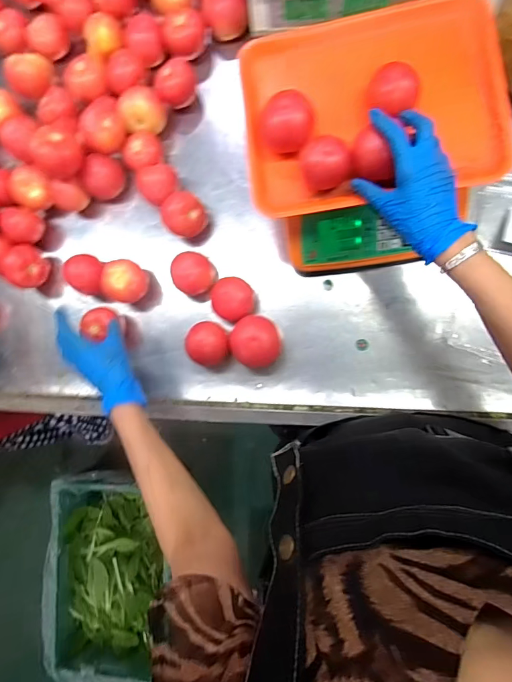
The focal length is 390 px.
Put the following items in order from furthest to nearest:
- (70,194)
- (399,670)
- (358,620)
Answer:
(70,194)
(358,620)
(399,670)

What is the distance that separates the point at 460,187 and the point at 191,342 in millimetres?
396

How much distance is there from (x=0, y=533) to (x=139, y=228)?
1553mm

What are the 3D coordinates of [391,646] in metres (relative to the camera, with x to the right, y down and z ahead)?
(0.066, 0.149, 0.192)

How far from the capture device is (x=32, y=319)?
651 millimetres

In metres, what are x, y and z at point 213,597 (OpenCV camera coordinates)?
(-0.032, 0.196, 0.301)

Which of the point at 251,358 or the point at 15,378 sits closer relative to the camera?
the point at 251,358

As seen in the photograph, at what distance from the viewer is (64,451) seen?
60.25 inches

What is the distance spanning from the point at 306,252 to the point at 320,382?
7.35 inches

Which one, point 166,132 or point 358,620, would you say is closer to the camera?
point 358,620

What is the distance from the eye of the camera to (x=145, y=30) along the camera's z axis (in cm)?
60.9

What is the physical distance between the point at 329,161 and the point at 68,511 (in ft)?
4.349

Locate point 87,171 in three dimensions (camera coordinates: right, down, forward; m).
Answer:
(-0.257, -0.259, 0.600)

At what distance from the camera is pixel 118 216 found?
0.669 meters

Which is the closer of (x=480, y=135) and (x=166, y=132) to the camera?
(x=480, y=135)

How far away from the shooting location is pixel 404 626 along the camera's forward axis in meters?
0.198

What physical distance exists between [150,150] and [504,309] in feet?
1.716

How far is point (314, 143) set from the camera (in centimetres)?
44.9

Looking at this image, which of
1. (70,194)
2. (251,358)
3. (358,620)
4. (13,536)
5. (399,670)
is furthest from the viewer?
(13,536)

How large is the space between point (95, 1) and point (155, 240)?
0.386 meters

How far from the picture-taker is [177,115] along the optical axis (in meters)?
0.636

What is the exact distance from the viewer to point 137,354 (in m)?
0.631

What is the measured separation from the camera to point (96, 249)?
0.643 meters
